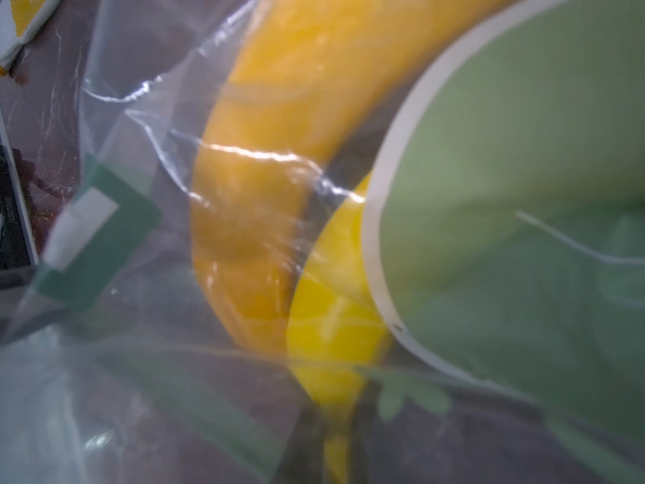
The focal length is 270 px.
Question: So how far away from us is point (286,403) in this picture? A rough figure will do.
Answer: 11 cm

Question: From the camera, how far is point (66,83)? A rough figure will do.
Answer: 25 cm

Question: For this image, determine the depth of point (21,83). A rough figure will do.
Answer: 31 cm

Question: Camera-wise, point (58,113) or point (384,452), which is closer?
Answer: point (384,452)

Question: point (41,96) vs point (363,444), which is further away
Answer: point (41,96)

